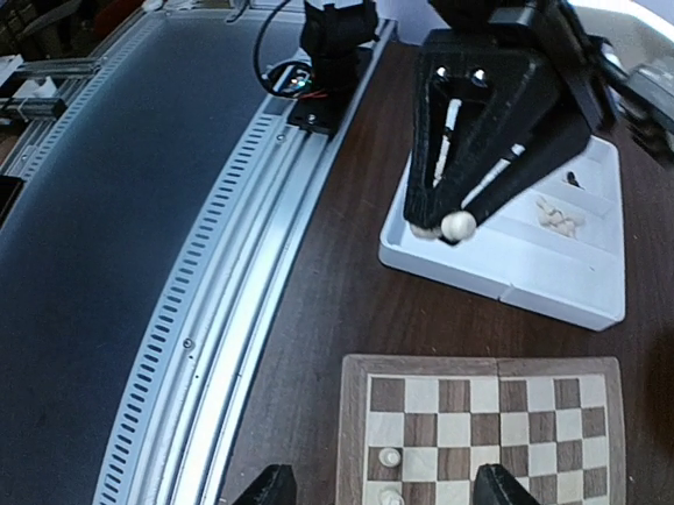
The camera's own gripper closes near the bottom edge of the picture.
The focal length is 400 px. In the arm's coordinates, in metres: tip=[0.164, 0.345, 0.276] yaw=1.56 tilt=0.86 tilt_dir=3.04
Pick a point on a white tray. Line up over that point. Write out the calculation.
White tray: at (520, 264)
Spot straight below the gripper: (356, 463)
Offset right in the picture: about 0.181 m
Offset up in the picture: about 0.200 m
Picture right, in the arm's axes = (cos(yaw), sin(yaw)) = (cos(1.56), sin(1.56)) = (0.011, 1.000)
Picture up, in the arm's axes = (-sin(yaw), cos(yaw)) = (-1.000, 0.011)
Move = offset right * picture right + offset up * picture up = 0.181 * (0.011, 1.000) + 0.200 * (-1.000, 0.011) = (-0.198, 0.183) m
Target = tip + move = (0.164, 0.345) + (-0.198, 0.183) = (-0.034, 0.528) m
Length of the move = sqrt((-0.198)^2 + 0.183^2) = 0.270 m
Lined up already (within 0.02 m)? 0.270 >= 0.02, so no
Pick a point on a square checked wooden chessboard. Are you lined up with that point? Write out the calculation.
Square checked wooden chessboard: at (544, 419)
Spot straight below the gripper: (356, 463)
Offset right in the picture: about 0.174 m
Offset up in the picture: about 0.030 m
Picture right, in the arm's axes = (cos(yaw), sin(yaw)) = (cos(1.56), sin(1.56)) = (0.011, 1.000)
Picture up, in the arm's axes = (-sin(yaw), cos(yaw)) = (-1.000, 0.011)
Move = offset right * picture right + offset up * picture up = 0.174 * (0.011, 1.000) + 0.030 * (-1.000, 0.011) = (-0.028, 0.174) m
Target = tip + move = (0.164, 0.345) + (-0.028, 0.174) = (0.136, 0.519) m
Length of the move = sqrt((-0.028)^2 + 0.174^2) = 0.176 m
Lined up (within 0.02 m)? 0.176 >= 0.02, so no
